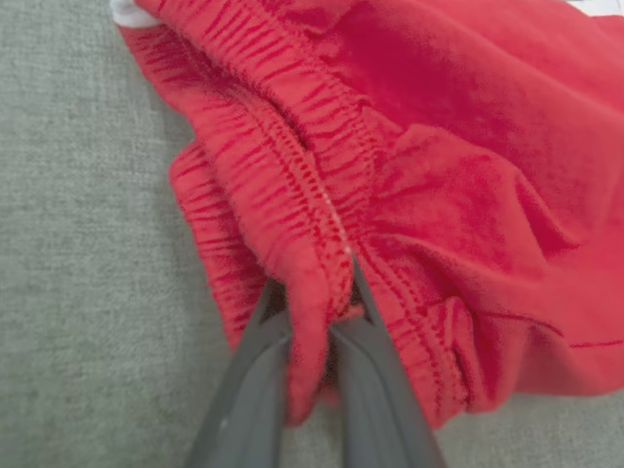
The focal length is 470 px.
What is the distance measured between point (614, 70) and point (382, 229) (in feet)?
0.507

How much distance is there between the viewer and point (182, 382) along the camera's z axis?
96 mm

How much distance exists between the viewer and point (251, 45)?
100 millimetres

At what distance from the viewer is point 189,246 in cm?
10.7

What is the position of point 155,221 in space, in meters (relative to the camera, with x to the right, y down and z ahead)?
(-0.036, -0.003, 0.105)

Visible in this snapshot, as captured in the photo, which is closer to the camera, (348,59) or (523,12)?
(348,59)

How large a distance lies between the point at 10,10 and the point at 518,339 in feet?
0.485

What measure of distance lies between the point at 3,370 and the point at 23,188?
0.123 feet

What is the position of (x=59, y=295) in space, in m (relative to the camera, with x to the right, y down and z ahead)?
(-0.051, 0.012, 0.093)

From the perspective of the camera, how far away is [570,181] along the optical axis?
5.14 inches

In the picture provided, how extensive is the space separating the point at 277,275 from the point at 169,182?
0.132 ft

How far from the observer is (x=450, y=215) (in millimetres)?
113

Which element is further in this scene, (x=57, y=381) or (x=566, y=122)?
(x=566, y=122)

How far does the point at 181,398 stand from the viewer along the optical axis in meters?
0.095

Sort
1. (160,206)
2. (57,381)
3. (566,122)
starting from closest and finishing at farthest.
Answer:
1. (57,381)
2. (160,206)
3. (566,122)

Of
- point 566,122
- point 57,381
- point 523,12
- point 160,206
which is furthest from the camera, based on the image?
point 523,12

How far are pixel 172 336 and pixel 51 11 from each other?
9.2 cm

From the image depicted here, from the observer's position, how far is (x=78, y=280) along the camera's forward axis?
95 millimetres

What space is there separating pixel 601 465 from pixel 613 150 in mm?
91

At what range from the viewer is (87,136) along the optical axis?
0.107m

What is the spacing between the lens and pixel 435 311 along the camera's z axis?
103 mm

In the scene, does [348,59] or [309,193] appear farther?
[348,59]

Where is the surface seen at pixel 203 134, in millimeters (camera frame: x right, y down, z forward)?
(-24, -22, 98)
